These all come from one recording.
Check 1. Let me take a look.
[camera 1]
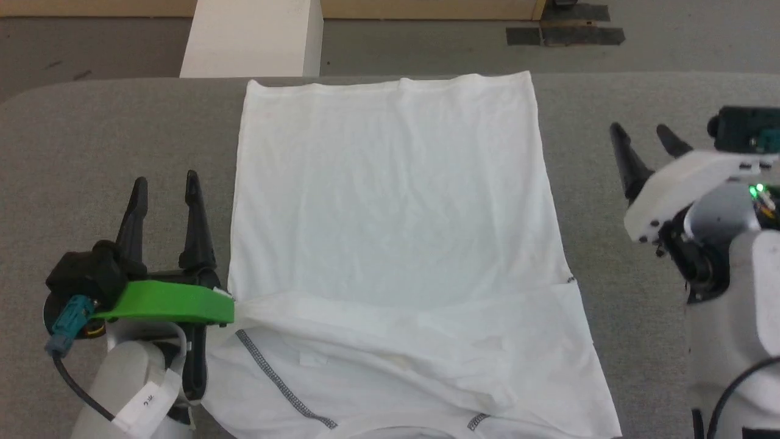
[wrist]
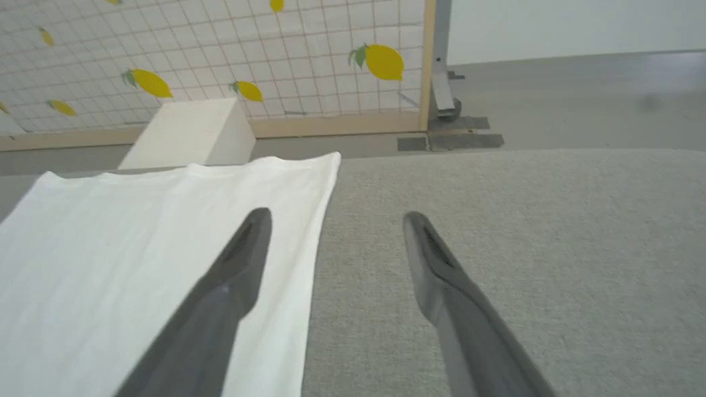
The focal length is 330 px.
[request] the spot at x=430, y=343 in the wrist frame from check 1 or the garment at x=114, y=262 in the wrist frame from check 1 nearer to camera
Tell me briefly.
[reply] The spot at x=430, y=343 in the wrist frame from check 1, I think.
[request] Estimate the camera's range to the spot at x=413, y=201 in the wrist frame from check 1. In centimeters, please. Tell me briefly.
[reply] About 28.9 centimeters from the camera.
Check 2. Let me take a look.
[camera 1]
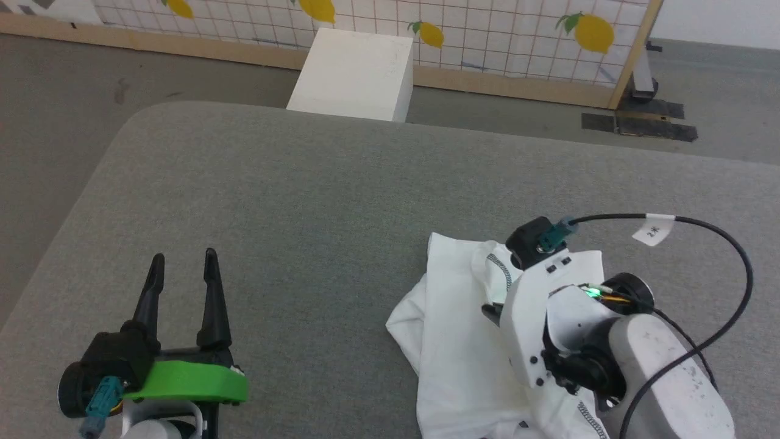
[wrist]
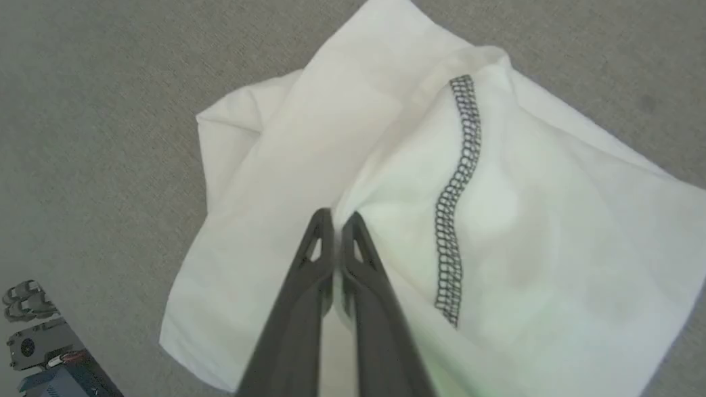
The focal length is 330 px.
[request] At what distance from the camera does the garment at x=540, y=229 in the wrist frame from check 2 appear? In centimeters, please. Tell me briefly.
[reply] It's roughly 15.0 centimeters from the lens.
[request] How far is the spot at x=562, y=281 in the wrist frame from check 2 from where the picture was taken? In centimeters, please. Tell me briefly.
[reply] 15.1 centimeters or so.
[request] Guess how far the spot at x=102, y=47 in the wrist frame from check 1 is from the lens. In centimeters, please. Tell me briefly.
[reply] Close to 73.8 centimeters.
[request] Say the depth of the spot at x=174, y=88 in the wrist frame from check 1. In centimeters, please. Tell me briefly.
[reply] That's 82.5 centimeters.
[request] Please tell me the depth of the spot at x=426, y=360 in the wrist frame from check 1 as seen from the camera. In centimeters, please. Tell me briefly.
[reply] Looks like 20.1 centimeters.
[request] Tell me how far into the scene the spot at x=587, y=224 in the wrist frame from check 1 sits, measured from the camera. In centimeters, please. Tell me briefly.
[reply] That's 25.5 centimeters.
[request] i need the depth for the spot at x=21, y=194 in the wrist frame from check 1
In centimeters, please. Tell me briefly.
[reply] Around 36.2 centimeters.
